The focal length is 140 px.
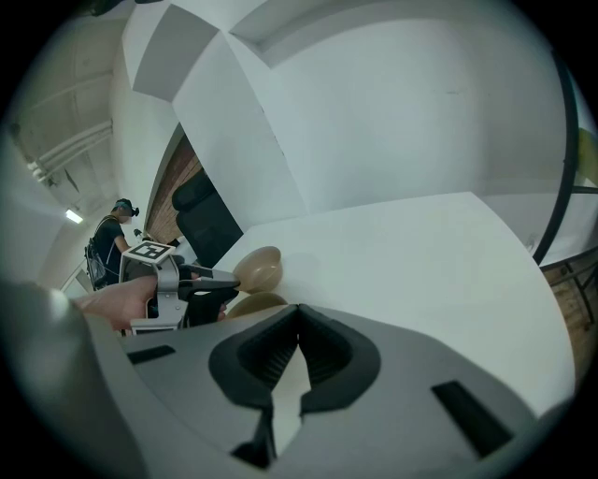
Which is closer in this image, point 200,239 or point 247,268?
point 247,268

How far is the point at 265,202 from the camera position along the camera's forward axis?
508mm

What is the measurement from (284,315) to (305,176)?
0.466 m

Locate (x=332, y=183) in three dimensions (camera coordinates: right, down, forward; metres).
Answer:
(0.137, -0.215, 0.546)

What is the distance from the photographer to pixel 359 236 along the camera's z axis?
289mm

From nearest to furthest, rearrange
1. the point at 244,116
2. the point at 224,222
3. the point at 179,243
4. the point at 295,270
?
the point at 295,270
the point at 244,116
the point at 224,222
the point at 179,243

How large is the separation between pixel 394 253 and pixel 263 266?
26.3cm

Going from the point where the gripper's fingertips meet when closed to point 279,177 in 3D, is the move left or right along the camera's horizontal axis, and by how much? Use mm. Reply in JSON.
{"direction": "left", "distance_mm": 52}

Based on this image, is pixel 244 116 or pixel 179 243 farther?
pixel 179 243

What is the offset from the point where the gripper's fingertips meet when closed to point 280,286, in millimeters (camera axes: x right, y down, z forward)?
(-27, 45, 158)

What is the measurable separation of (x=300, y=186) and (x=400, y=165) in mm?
365

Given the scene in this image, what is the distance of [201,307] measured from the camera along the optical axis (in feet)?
0.606

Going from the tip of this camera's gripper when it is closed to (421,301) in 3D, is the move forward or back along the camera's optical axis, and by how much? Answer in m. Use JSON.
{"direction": "forward", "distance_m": 0.033}

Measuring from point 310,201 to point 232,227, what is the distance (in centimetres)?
52.7

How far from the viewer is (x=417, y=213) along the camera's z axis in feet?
0.857

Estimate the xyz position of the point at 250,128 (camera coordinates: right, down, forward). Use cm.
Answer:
(-14.2, -32.3, 34.9)

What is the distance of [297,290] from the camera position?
24.3 cm

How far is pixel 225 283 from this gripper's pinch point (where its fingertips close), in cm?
15.9

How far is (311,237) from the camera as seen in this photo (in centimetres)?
35.9

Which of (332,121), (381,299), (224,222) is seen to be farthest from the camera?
(224,222)

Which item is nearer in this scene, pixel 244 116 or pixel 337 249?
pixel 337 249

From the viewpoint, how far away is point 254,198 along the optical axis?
20.46 inches

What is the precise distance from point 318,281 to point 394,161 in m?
0.483

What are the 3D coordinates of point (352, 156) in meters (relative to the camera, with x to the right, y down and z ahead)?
(0.197, -0.289, 0.452)

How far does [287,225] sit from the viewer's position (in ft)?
1.520

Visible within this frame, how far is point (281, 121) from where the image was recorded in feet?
1.221

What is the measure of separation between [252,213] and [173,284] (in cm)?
46.1
